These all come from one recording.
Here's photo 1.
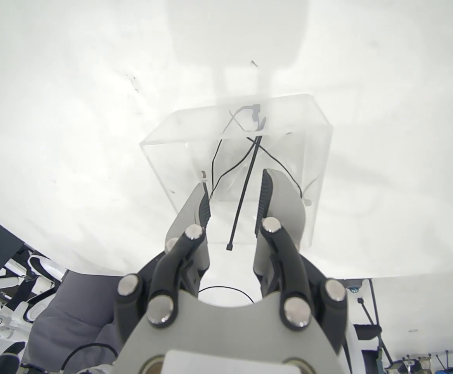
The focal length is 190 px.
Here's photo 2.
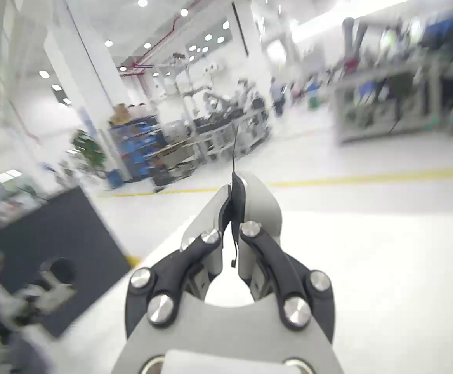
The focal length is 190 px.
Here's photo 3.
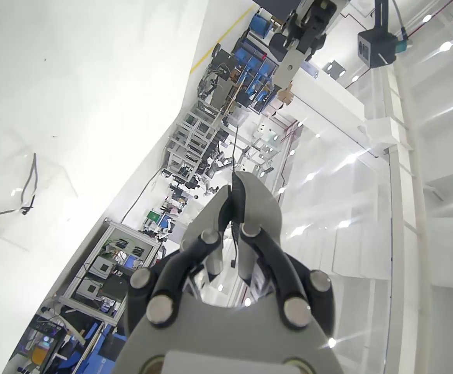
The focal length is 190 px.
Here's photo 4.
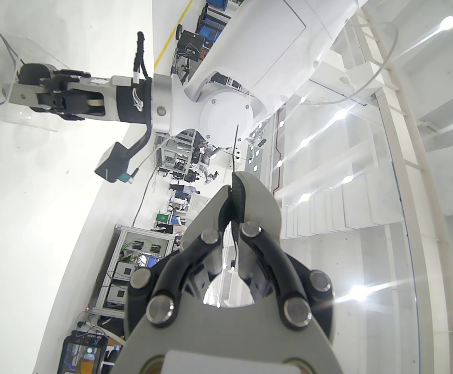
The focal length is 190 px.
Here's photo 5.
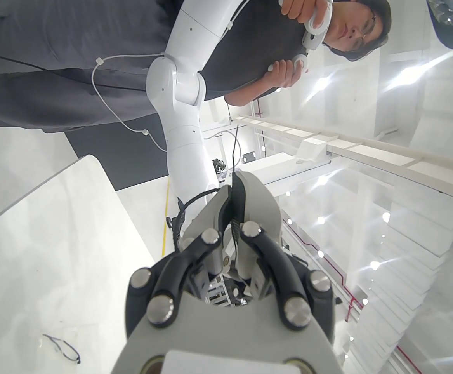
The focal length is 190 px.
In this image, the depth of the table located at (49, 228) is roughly 34.3 centimeters.
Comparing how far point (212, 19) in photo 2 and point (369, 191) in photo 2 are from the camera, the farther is point (212, 19) in photo 2.
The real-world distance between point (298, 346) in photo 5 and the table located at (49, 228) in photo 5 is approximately 47.1 centimeters.
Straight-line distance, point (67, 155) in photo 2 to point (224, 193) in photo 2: 625.0 centimeters.
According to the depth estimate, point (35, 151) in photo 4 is 27.7 centimeters from the camera.
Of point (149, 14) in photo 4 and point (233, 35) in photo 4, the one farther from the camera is point (149, 14) in photo 4.
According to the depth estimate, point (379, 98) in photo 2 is 253.1 centimeters from the camera.
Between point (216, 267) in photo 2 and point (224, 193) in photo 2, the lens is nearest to point (216, 267) in photo 2.
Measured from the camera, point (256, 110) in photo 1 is 11.3 centimeters away.
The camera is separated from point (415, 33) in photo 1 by 7.8 centimeters.
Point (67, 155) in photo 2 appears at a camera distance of 468.5 centimeters.
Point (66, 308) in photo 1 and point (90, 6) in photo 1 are 68.8 centimeters apart.
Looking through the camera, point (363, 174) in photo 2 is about 189.7 centimeters away.
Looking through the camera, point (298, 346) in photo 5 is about 5.2 centimeters away.
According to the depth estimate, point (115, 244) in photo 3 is 305.3 centimeters from the camera.
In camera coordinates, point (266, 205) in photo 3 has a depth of 10.2 centimeters.
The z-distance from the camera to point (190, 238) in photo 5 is 9.2 centimeters.
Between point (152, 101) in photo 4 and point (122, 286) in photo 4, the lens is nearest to point (152, 101) in photo 4.
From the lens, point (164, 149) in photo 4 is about 412.5 centimeters away.
